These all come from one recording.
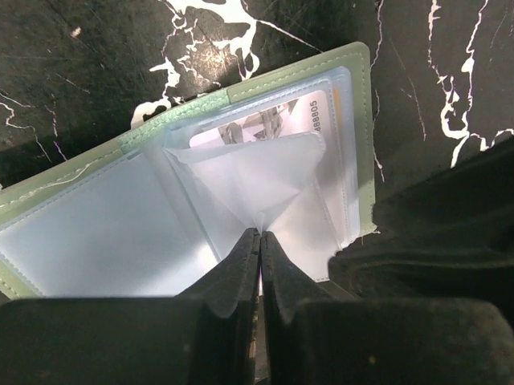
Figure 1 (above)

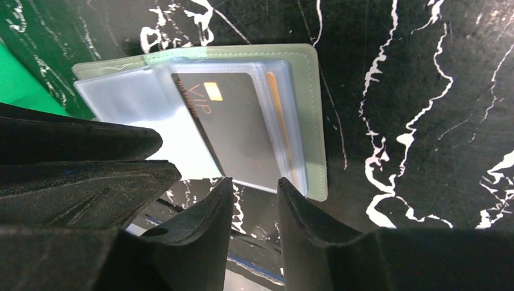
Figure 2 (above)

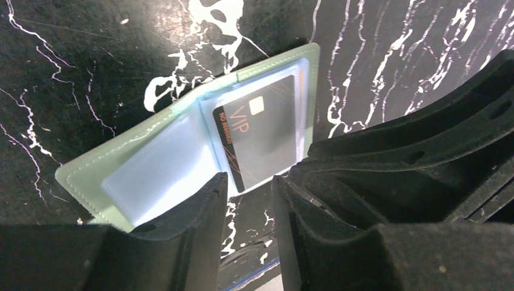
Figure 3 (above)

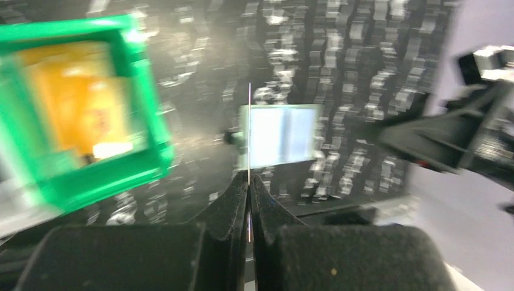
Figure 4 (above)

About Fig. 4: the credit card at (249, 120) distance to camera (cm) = 40.1
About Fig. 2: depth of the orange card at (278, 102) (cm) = 13.0
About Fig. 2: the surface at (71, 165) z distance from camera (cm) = 10.5
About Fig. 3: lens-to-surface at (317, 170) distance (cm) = 15.6
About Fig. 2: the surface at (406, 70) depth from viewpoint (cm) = 10.3
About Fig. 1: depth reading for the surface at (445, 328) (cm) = 3.1
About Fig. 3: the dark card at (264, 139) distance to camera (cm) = 17.9
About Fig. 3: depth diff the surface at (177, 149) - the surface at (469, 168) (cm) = 3.7
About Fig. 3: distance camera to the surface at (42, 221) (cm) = 14.3
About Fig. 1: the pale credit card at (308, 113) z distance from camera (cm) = 14.3
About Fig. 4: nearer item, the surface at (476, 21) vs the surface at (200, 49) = surface at (200, 49)
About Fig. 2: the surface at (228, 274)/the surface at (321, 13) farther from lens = surface at (228, 274)
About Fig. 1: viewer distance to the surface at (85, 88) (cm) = 11.5
